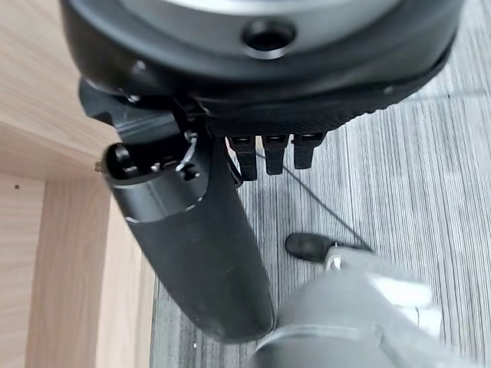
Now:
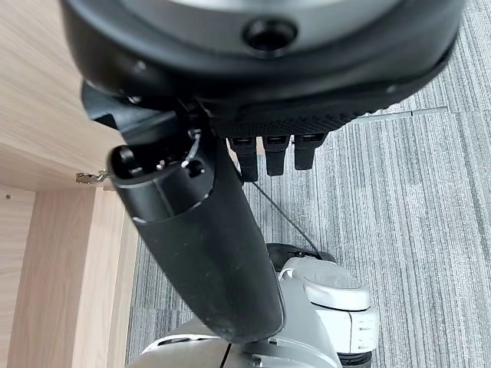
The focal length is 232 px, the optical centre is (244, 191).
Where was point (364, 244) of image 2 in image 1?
[399, 235]
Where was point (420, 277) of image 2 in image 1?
[458, 270]
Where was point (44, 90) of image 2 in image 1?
hidden
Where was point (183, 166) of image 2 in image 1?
moved
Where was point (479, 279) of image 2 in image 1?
out of view
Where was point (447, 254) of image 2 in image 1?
[485, 247]
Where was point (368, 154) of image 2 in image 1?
[404, 140]
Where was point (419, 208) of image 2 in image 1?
[457, 197]
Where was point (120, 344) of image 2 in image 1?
[144, 338]
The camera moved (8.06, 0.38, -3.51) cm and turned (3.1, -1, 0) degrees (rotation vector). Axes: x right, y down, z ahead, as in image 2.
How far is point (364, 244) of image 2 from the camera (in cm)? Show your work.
In image 1: (399, 235)
Lens distortion: small
Without the rotation = (399, 235) rotated by (-3.1, 1, 0) degrees = (407, 249)
Parallax in x = 407 − 364 = 43 px
Pixels from centre = 407 − 244 = 163 px
Depth = (focal length × move right − pixels from centre × move ahead) / parallax = (232 × 8.06 − 163 × (-3.51)) / 43 = (1869.92 − (-572.13)) / 43 = 2442.05 / 43 = 56.8 cm
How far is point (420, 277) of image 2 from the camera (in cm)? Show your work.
In image 1: (458, 270)
Lens distortion: small
Without the rotation = (458, 270) rotated by (-3.1, 1, 0) degrees = (470, 286)
Parallax in x = 470 − 420 = 50 px
Pixels from centre = 470 − 244 = 226 px
Depth = (focal length × move right − pixels from centre × move ahead) / parallax = (232 × 8.06 − 226 × (-3.51)) / 50 = (1869.92 − (-793.26)) / 50 = 2663.18 / 50 = 53.3 cm
